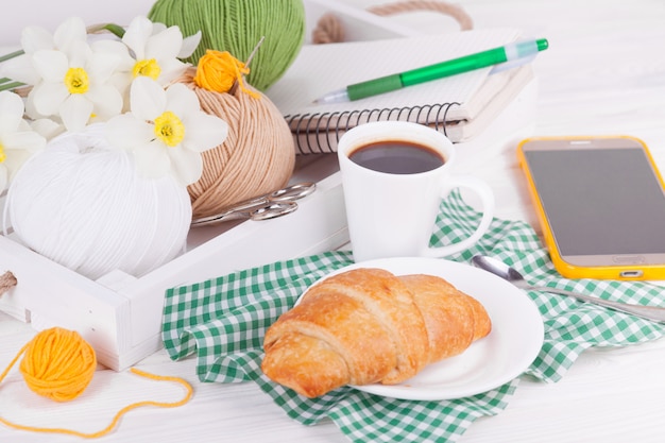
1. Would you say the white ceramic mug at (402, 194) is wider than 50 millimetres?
yes
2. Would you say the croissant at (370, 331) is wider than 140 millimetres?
no
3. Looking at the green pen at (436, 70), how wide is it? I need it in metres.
0.009 metres
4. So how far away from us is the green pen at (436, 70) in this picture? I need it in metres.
0.989 metres
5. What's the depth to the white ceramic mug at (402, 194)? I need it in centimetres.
82.8 centimetres
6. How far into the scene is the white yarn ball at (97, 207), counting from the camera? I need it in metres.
0.793 metres
